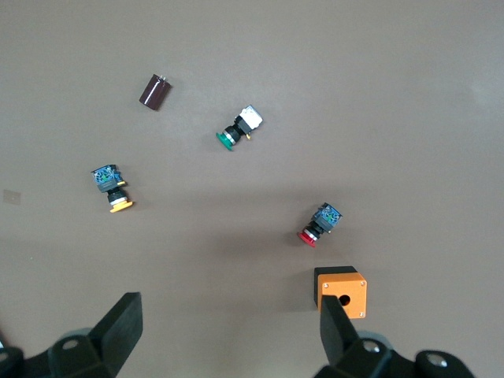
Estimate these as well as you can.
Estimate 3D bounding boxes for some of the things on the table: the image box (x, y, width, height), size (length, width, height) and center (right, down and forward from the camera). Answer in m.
brown cylindrical capacitor: [139, 74, 32, 36]; [0.053, 0.031, 0.027]; [-0.159, -0.160, 0.505] m

